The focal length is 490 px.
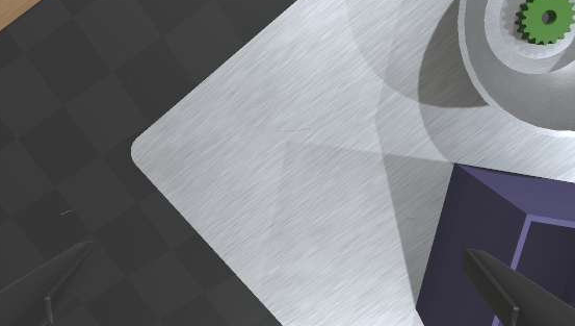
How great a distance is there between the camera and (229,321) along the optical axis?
0.312 metres

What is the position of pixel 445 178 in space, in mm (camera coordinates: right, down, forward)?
(93, 9, 291)

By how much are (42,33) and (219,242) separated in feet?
0.514

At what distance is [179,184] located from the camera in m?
0.288

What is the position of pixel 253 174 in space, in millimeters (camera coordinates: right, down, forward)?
(-20, 7, 287)

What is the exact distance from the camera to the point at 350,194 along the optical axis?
0.292 metres

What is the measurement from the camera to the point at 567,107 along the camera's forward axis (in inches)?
10.19

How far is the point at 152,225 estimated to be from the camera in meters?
0.295

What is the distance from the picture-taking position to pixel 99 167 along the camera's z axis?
0.934 feet

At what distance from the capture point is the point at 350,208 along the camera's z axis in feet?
0.965

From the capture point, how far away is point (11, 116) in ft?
0.905

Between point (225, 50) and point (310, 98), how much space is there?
55 mm

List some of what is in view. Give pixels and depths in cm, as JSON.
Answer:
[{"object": "gear", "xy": [555, 17], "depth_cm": 25.8}, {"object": "bin", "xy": [564, 262], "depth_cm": 30.3}]
